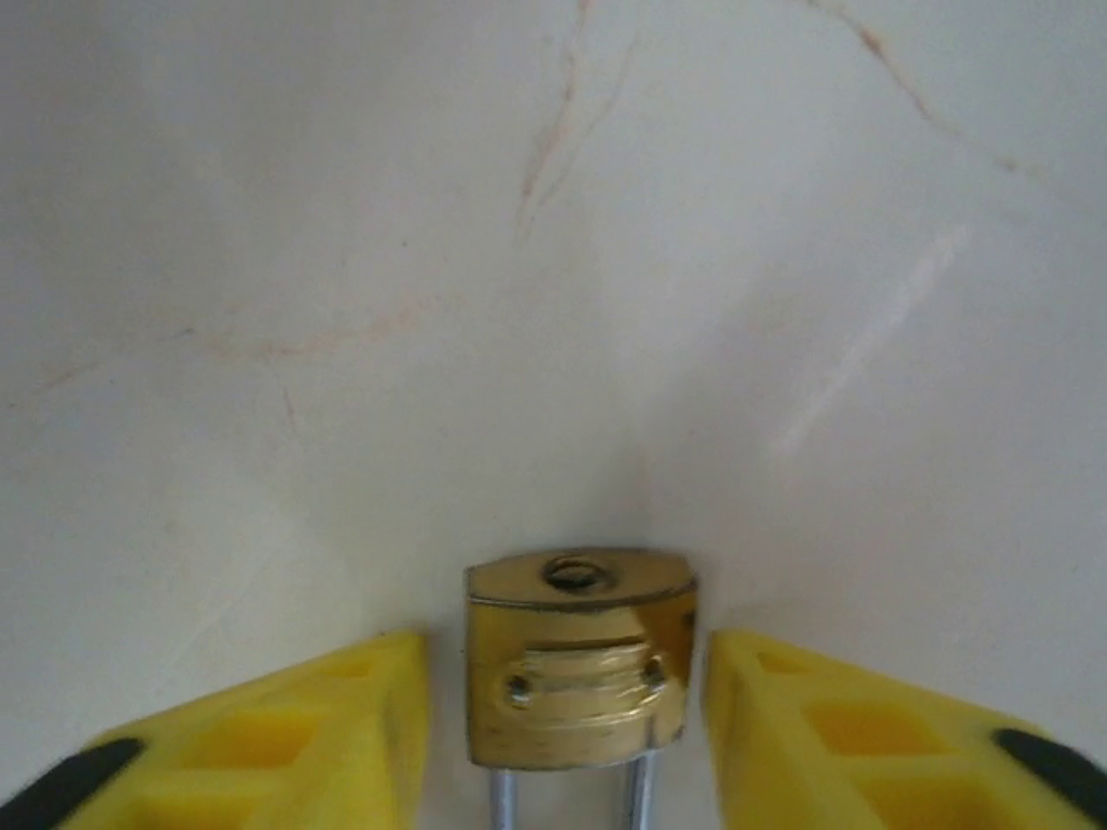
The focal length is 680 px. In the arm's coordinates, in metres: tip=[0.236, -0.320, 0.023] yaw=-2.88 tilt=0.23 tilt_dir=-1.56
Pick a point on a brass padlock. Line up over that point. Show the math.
Brass padlock: pixel (582, 644)
Going straight down, the gripper lands at: (565, 667)
Gap right in the picture ≈ 0.002 m
Gap up in the picture ≈ 0.010 m
Picture right, in the arm's axes = (cos(yaw), sin(yaw)) = (cos(-2.88), sin(-2.88)) = (-0.966, -0.259)
Picture up, in the arm's axes = (-sin(yaw), cos(yaw)) = (0.259, -0.966)
Move = gap right × picture right + gap up × picture up = 0.002 × (-0.966, -0.259) + 0.010 × (0.259, -0.966) = (0.001, -0.010) m
Goal = tip + move = (0.236, -0.320) + (0.001, -0.010) = (0.237, -0.330) m
Length of the move = √(0.001² + (-0.010)²) = 0.010 m
Lined up before the move (within 0.02 m)? 0.010 < 0.02, so yes
